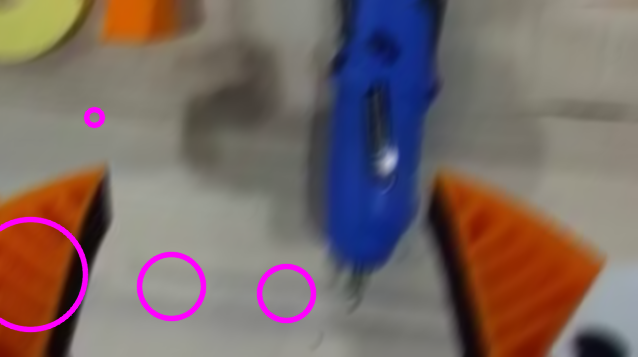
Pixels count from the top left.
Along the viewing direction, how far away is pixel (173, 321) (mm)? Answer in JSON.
{"value_mm": 412}
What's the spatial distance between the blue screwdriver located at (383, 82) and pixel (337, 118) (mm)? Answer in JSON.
{"value_mm": 31}
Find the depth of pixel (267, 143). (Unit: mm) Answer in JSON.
{"value_mm": 393}
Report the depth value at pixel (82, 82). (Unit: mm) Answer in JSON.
{"value_mm": 377}
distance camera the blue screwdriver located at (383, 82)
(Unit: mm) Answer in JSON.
{"value_mm": 349}
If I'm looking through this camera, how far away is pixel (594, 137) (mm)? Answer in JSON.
{"value_mm": 407}
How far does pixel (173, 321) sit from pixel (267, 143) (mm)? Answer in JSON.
{"value_mm": 119}
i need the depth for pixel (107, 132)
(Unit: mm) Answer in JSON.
{"value_mm": 384}
